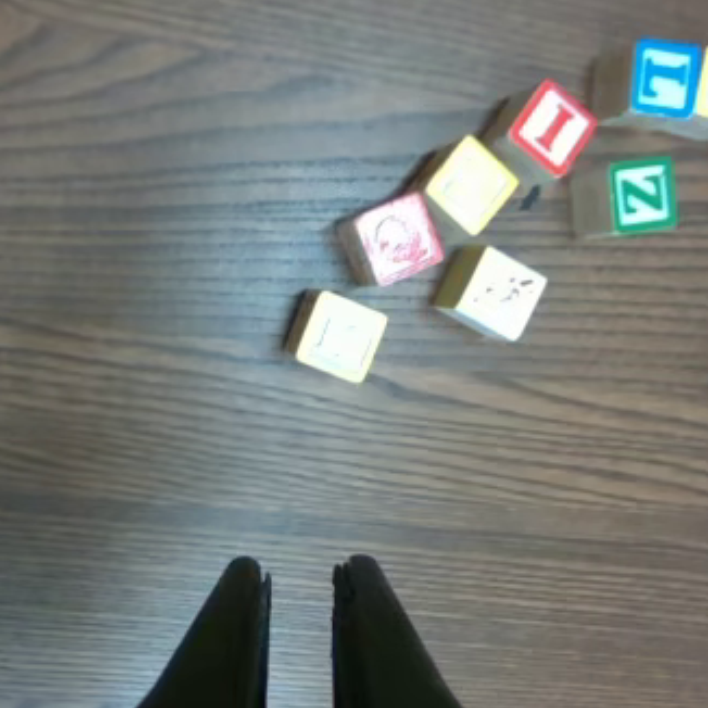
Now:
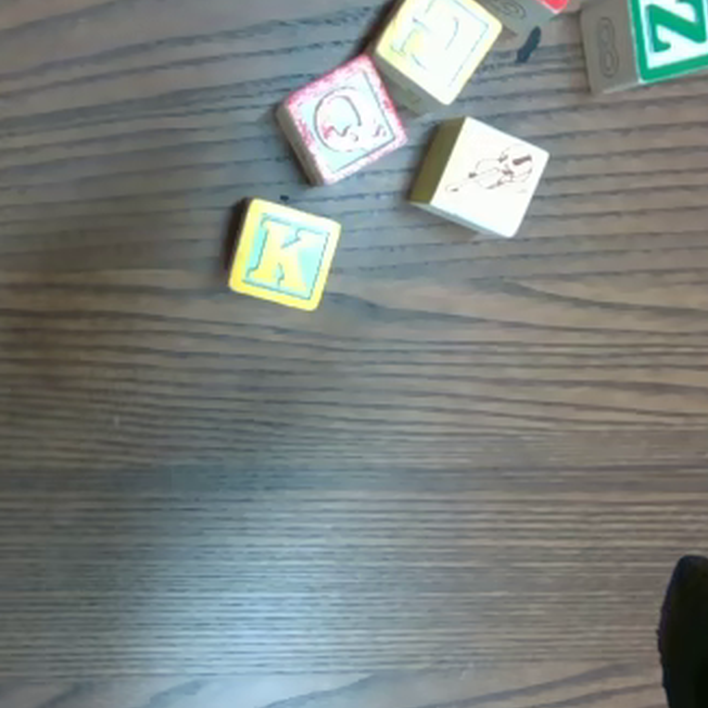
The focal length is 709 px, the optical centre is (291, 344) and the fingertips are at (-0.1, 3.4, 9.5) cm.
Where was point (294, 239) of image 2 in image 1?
[350, 325]
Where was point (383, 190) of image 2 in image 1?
[413, 294]
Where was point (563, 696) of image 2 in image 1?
out of view
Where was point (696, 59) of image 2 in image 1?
[655, 222]
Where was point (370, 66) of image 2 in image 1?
[418, 199]
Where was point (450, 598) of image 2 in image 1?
[440, 646]
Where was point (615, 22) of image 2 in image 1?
[597, 189]
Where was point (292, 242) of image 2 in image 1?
[348, 327]
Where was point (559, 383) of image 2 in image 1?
[538, 464]
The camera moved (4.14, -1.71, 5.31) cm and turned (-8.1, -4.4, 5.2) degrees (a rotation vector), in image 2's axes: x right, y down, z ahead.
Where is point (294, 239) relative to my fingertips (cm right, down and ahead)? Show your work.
In image 1: (350, 325)
Lens distortion: small
With the camera's turn undone = (350, 325) rotated by (8.1, 4.4, -5.2) degrees = (400, 215)
Shift in x = 400 − 294 = 106 px
Pixels from centre = 400 − 291 = 109 px
Depth = (focal length × move right − pixels from centre × move ahead) ÷ shift = (709 × 4.14 − 109 × 5.31) ÷ 106 = (2935.26 − 578.79) ÷ 106 = 2356.47 ÷ 106 = 22.2 cm
Right of the camera = (x − centre x) × depth ÷ focal length = (294 − 291) × 22.2 ÷ 709 = 0.1 cm
Down from the camera = (y − centre y) × depth ÷ focal length = (239 − 344) × 22.2 ÷ 709 = -3.3 cm
Offset = (right, down, depth) − fingertips = (0.1, -3.3, 22.2) − (-0.1, 3.4, 9.5) = (0.2, -6.7, 12.7) cm
Between the fingers? no
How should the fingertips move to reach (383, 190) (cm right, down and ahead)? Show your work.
In image 1: (413, 294)
Lens distortion: small
With the camera's turn undone = (413, 294) rotated by (8.1, 4.4, -5.2) degrees = (463, 176)
Shift in x = 463 − 383 = 80 px
Pixels from centre = 463 − 291 = 172 px
Depth = (focal length × move right − pixels from centre × move ahead) ÷ shift = (709 × 4.14 − 172 × 5.31) ÷ 80 = (2935.26 − 913.32) ÷ 80 = 2021.94 ÷ 80 = 25.3 cm
Right of the camera = (x − centre x) × depth ÷ focal length = (383 − 291) × 25.3 ÷ 709 = 3.3 cm
Down from the camera = (y − centre y) × depth ÷ focal length = (190 − 344) × 25.3 ÷ 709 = -5.5 cm
Offset = (right, down, depth) − fingertips = (3.3, -5.5, 25.3) − (-0.1, 3.4, 9.5) = (3.4, -8.9, 15.8) cm
Between the fingers? no
